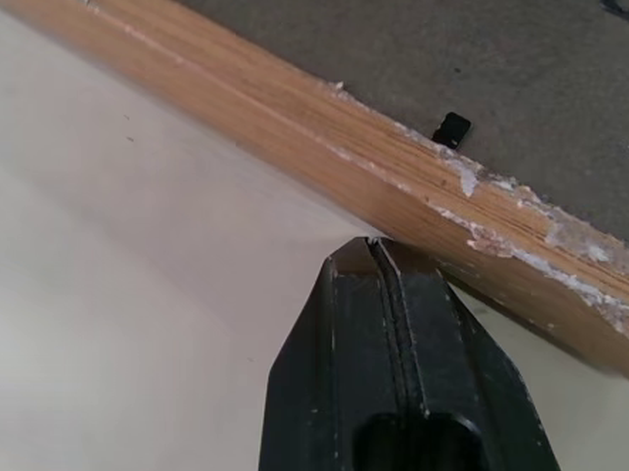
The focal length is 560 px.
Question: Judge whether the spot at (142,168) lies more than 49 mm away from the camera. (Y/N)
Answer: Y

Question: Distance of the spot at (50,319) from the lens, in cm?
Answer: 10.1 cm

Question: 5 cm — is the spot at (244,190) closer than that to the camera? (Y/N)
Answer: N

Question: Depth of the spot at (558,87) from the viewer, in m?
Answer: 0.091 m

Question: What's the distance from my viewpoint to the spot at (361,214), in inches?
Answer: 3.7 in

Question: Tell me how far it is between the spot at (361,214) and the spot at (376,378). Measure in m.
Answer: 0.038 m

